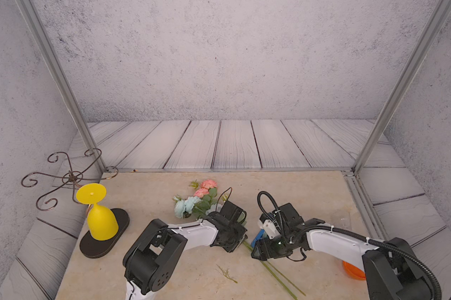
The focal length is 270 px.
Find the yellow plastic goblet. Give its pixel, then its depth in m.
(100, 221), 0.768 m
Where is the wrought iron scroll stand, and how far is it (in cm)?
(70, 177), 76.7 cm
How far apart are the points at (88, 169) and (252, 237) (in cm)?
60.4
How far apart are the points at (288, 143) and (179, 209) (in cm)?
55.5
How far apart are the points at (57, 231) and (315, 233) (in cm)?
82.8
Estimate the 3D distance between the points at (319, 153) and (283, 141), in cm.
19.0
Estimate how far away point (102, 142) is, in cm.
116.1
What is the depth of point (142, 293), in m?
0.551
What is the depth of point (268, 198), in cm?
78.9
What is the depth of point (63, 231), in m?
0.951
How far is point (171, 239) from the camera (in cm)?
55.3
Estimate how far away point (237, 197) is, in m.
1.140
